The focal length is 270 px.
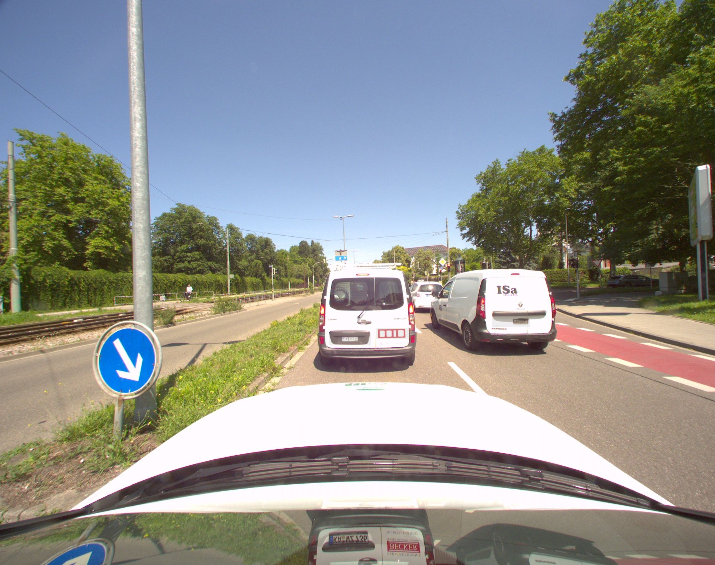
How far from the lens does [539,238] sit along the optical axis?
36.8 metres

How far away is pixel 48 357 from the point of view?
6.31 meters

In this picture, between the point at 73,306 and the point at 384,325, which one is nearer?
the point at 384,325

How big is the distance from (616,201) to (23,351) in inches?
1063

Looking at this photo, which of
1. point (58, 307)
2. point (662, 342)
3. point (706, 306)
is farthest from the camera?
point (58, 307)

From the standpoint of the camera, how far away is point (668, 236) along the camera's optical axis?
1615 centimetres

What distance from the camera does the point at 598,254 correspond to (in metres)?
21.4

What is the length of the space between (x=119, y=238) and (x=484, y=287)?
33478mm

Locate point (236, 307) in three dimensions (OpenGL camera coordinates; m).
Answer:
(-7.56, -1.57, -16.05)

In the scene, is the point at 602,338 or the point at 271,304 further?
the point at 271,304

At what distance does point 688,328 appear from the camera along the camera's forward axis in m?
7.16

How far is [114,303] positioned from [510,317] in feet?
98.7

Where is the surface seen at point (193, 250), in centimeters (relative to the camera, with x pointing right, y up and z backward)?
(-2736, 486, -4339)

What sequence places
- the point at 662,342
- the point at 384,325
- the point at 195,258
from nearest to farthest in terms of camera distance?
the point at 384,325 → the point at 662,342 → the point at 195,258

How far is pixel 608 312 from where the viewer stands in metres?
10.7

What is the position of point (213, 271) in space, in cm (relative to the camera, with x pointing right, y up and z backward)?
(-2404, 149, -4331)

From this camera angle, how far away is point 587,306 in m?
13.9

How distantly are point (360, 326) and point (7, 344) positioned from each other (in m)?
11.5

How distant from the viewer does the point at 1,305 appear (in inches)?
619

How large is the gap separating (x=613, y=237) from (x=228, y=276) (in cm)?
4516

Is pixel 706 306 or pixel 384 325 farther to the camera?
pixel 706 306

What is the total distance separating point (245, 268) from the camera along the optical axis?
2125 inches

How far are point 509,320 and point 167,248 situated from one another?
5210cm
